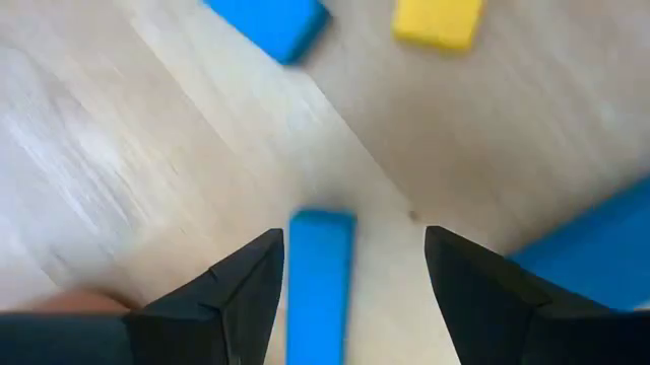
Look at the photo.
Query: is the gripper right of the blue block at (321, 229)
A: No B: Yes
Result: B
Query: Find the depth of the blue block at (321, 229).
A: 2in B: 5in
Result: B
